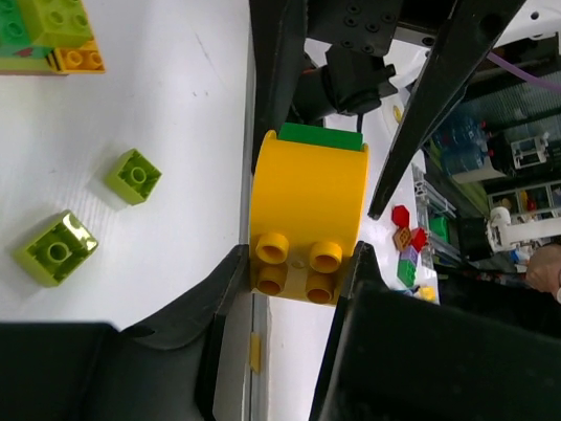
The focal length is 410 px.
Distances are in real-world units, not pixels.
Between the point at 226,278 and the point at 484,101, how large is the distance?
14.775 feet

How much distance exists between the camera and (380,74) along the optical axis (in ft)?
1.525

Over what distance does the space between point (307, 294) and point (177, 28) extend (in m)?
0.382

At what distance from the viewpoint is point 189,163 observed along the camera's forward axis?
15.93 inches

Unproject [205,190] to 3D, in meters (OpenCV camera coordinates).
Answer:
(-0.075, -0.020, 0.414)

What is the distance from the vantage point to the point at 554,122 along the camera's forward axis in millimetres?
4046

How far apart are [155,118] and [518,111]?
14.704 feet

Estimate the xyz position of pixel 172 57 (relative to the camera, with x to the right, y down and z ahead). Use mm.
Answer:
(-109, -154, 413)

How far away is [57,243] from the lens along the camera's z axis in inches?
10.59

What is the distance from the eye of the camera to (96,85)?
1.111 ft

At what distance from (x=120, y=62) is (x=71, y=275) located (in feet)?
0.625

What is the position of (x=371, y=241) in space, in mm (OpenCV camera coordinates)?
(153, 52, 692)

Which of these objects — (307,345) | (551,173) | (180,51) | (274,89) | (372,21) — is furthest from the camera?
(551,173)

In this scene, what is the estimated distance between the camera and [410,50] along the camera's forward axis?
0.446m

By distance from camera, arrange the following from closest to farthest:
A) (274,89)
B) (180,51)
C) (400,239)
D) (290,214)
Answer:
(290,214), (274,89), (180,51), (400,239)

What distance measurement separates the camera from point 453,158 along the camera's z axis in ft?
13.135

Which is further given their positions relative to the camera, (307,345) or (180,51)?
(307,345)

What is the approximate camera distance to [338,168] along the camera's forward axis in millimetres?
121

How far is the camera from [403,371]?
3.5cm

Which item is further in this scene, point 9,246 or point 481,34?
point 9,246

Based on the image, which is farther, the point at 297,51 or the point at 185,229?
the point at 185,229

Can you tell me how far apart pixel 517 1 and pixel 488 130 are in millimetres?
4650

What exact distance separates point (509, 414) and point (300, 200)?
0.089 m
